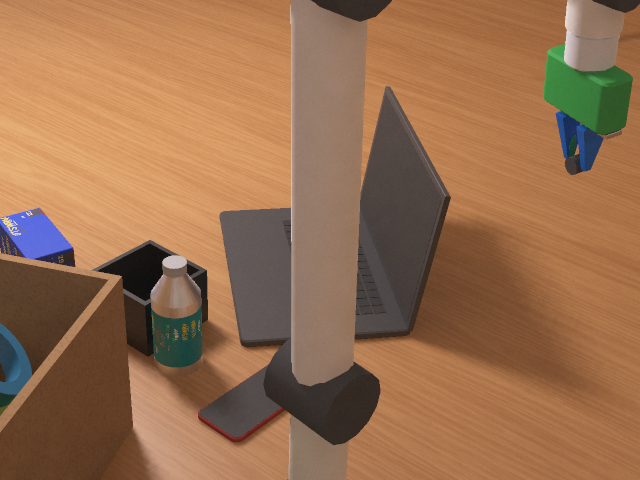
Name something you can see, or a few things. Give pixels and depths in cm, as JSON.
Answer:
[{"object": "laptop", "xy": [385, 244], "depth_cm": 154.4}]

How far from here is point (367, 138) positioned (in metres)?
1.943

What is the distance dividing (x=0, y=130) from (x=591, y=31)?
120.3 centimetres

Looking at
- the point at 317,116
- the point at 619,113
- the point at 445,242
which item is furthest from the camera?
the point at 445,242

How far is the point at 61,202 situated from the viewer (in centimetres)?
169.8

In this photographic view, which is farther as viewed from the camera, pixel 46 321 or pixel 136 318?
pixel 136 318

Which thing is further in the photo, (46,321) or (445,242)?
(445,242)

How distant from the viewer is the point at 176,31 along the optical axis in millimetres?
2372

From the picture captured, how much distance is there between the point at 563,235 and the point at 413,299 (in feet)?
1.273

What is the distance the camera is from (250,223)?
1642mm

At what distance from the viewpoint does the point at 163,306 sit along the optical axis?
1279 millimetres

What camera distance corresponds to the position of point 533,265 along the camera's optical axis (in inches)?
62.72

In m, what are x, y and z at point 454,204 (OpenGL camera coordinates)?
(0.227, 0.060, -1.744)

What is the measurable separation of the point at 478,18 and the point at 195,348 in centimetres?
148.4

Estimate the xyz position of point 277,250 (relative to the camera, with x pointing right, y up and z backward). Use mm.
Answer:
(-65, -16, -1578)

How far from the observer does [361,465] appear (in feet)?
3.976

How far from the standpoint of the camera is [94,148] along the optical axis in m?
1.865

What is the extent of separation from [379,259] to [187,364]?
377 millimetres
